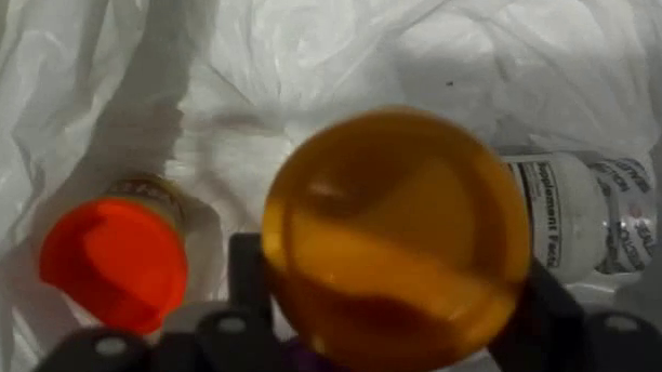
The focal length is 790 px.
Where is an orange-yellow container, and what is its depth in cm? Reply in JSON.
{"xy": [395, 215], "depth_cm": 15.4}
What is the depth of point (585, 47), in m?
0.279
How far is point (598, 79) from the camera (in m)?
0.282
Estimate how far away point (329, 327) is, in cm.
15.2
